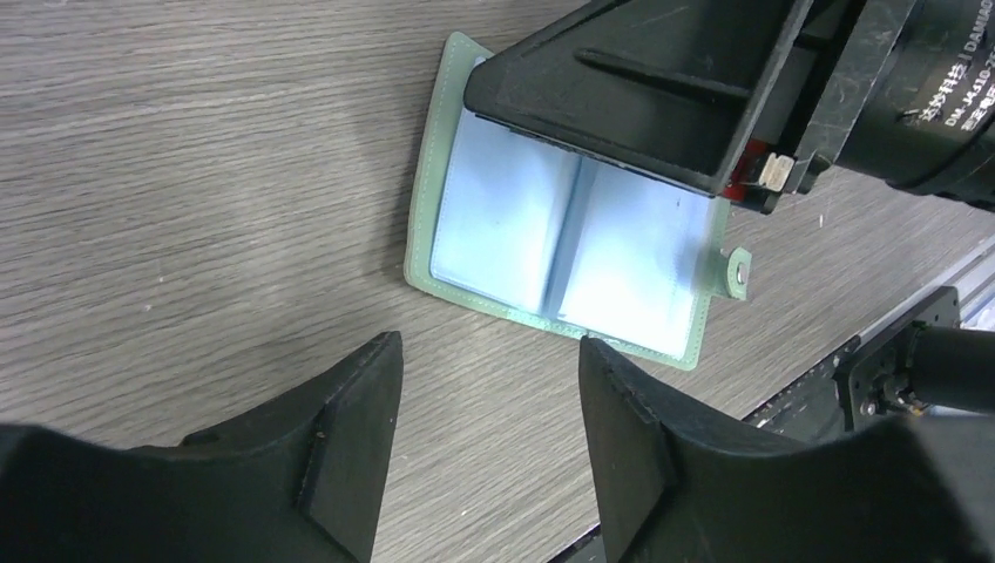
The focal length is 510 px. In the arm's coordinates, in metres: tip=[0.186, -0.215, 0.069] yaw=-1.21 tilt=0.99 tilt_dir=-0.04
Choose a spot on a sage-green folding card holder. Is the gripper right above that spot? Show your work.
Sage-green folding card holder: at (723, 270)
Spot straight below the gripper: (411, 329)
Offset right in the picture ≈ 0.159 m
Offset up in the picture ≈ 0.025 m
Picture right, in the arm's axes = (cos(yaw), sin(yaw)) = (cos(-1.21), sin(-1.21)) = (0.353, -0.936)
Picture up, in the arm's axes = (-sin(yaw), cos(yaw)) = (0.936, 0.353)
Move = offset right × picture right + offset up × picture up = 0.159 × (0.353, -0.936) + 0.025 × (0.936, 0.353) = (0.080, -0.140) m
Goal = tip + move = (0.186, -0.215) + (0.080, -0.140) = (0.266, -0.355) m
Length of the move = √(0.080² + (-0.140)²) = 0.161 m
Lined up (within 0.02 m)? 0.161 ≥ 0.02, so no
